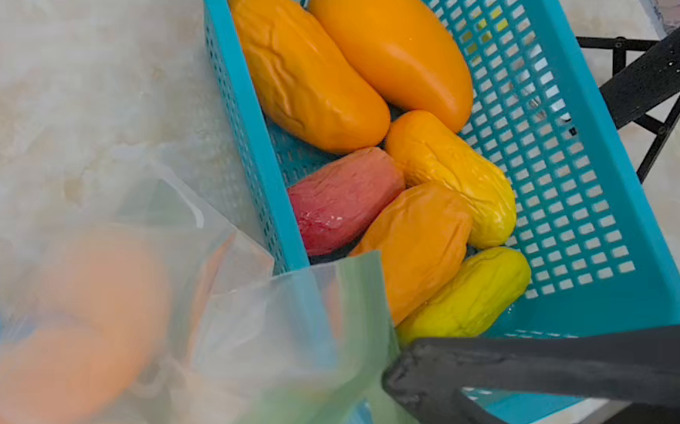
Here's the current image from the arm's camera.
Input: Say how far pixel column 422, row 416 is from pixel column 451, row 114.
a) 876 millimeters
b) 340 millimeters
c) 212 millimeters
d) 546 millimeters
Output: b
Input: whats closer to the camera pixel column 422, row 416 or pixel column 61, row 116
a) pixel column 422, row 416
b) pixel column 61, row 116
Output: a
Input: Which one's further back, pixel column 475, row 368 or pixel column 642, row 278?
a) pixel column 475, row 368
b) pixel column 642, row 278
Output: b
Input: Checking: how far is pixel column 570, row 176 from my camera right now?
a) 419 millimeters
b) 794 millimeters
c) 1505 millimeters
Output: a
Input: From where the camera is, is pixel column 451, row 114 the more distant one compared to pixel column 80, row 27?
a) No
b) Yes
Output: b
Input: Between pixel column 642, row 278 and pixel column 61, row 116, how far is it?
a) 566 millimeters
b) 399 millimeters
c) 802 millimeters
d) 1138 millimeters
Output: b
